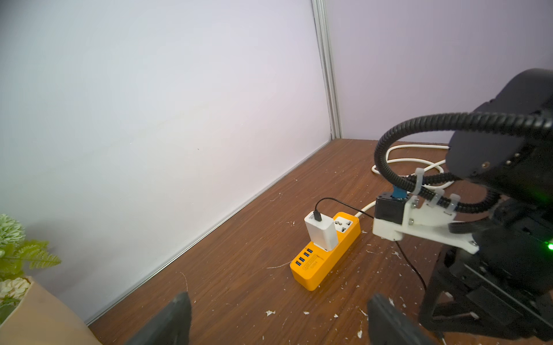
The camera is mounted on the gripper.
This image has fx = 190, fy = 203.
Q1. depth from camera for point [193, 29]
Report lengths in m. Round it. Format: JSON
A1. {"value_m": 0.44}

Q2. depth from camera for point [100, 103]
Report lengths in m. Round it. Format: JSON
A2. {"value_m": 0.38}

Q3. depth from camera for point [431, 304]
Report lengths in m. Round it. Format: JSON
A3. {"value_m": 0.20}

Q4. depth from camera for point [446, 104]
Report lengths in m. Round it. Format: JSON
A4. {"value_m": 0.51}

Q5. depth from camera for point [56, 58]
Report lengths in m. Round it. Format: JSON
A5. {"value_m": 0.34}

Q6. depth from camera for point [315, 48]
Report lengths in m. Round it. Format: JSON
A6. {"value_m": 0.66}

